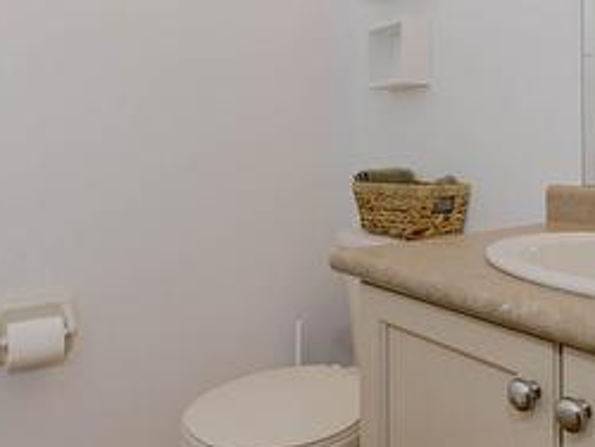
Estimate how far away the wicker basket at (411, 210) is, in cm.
139.9
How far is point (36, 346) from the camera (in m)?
1.24
